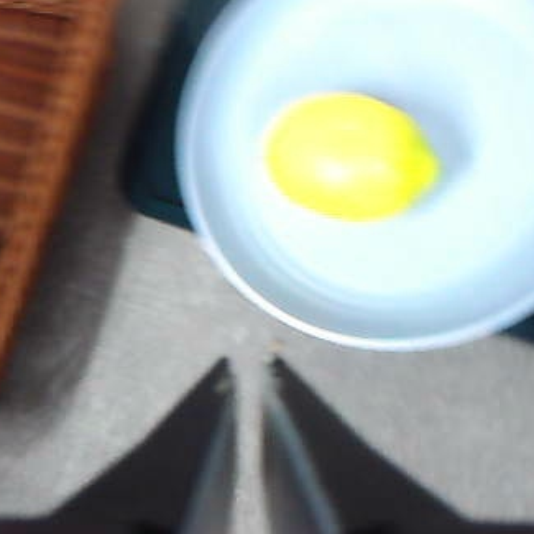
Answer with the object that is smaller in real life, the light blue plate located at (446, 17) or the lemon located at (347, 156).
the lemon
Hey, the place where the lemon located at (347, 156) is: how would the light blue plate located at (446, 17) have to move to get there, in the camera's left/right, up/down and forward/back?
left: 5 centimetres, down: 7 centimetres, back: 5 centimetres
